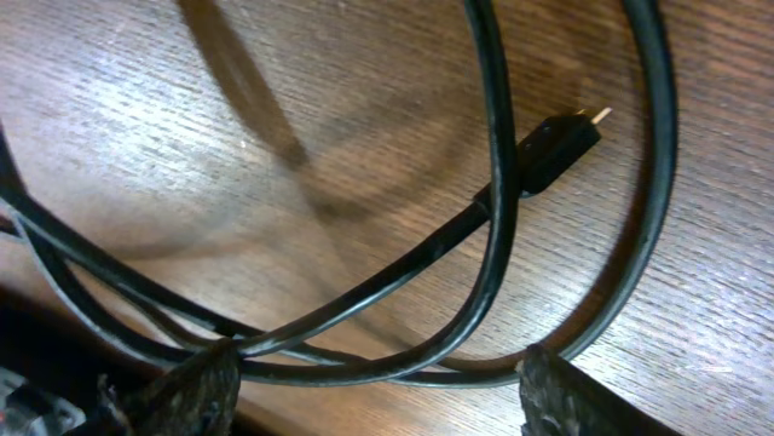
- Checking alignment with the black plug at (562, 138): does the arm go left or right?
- Right.
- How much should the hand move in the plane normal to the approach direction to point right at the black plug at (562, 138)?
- Right by 0.039 m, then up by 0.051 m.
